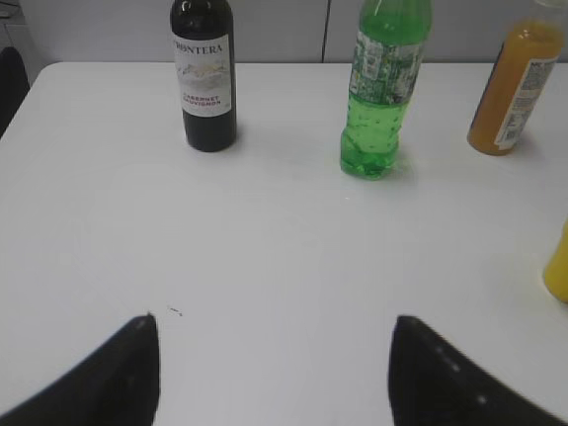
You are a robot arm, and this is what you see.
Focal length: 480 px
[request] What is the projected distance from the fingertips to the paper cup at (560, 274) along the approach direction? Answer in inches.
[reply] 10.8
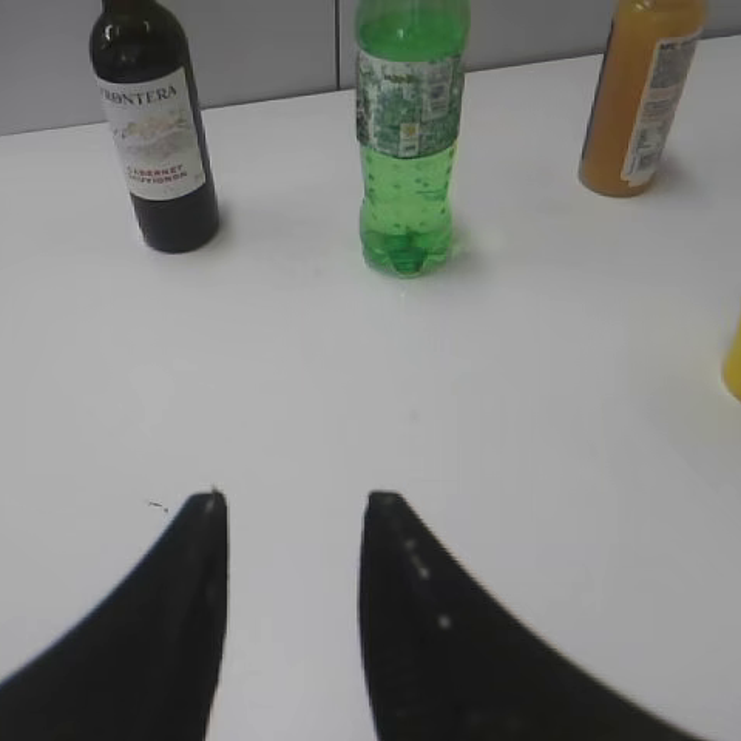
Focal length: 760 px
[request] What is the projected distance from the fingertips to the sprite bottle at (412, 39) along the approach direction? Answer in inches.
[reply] 13.2
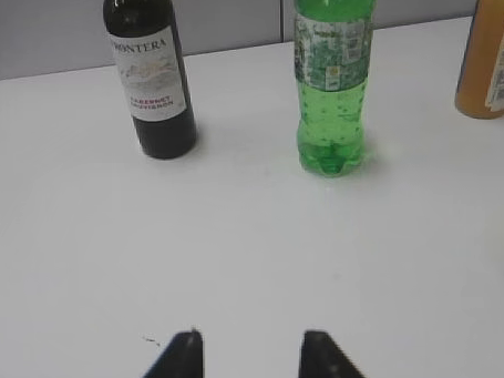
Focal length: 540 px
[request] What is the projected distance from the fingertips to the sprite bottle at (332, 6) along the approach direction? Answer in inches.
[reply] 13.2
